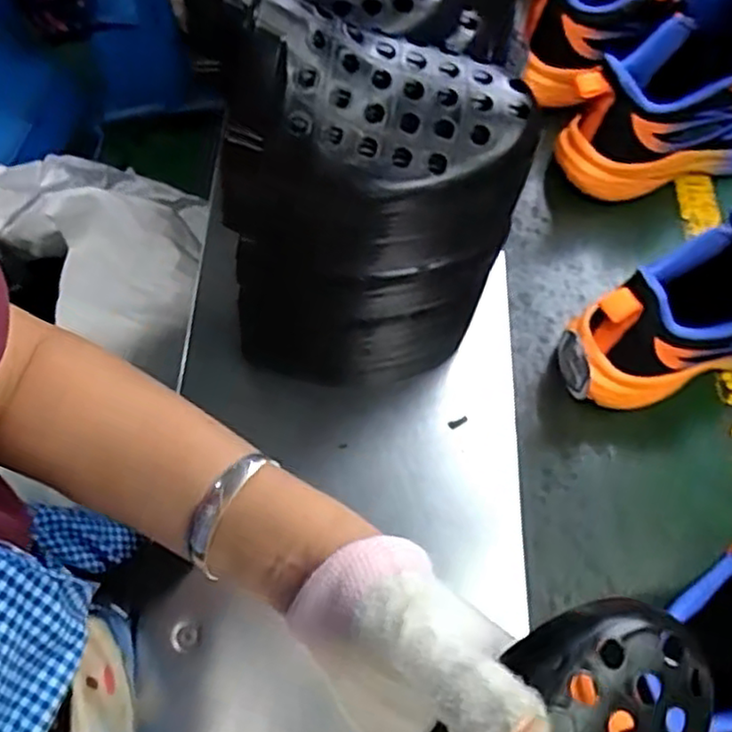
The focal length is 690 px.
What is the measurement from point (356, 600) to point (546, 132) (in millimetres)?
503

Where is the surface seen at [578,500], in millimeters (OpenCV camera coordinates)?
(147, 94, 480)

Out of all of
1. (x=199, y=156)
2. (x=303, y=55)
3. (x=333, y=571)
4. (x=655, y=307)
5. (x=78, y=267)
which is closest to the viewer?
(x=333, y=571)

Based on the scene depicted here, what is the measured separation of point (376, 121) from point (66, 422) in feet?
0.66

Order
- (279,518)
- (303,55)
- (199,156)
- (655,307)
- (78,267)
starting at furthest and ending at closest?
(199,156), (78,267), (655,307), (303,55), (279,518)

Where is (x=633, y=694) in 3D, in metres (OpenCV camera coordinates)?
(0.082, 0.101, 0.209)

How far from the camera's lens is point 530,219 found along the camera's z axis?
59.9 cm

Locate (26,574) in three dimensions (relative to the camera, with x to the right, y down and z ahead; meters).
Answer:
(-0.131, 0.080, 0.259)

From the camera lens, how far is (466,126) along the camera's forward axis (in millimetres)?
338

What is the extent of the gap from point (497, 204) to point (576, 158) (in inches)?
10.33

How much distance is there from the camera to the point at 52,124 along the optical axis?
4.540 feet

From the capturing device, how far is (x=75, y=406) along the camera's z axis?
0.31 metres

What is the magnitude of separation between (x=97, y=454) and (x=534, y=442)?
309 millimetres

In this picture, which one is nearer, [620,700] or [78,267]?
[620,700]

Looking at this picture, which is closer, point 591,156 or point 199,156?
point 591,156

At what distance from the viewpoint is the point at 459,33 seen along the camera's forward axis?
408 mm

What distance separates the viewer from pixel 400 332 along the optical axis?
449 millimetres

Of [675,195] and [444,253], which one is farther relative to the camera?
[675,195]

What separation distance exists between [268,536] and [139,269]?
490 millimetres

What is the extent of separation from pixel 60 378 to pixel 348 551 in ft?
0.53

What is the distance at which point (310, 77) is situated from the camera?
321mm

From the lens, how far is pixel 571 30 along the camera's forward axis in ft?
2.02

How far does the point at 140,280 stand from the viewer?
0.70 meters
